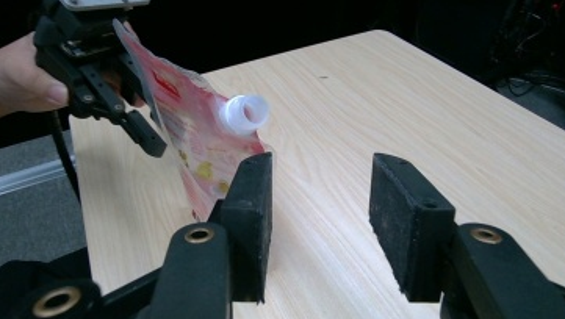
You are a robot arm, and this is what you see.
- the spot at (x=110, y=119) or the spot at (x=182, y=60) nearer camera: spot at (x=110, y=119)
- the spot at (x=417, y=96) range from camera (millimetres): 518
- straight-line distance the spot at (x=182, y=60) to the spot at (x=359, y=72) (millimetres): 784
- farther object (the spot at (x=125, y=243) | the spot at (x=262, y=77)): spot at (x=262, y=77)
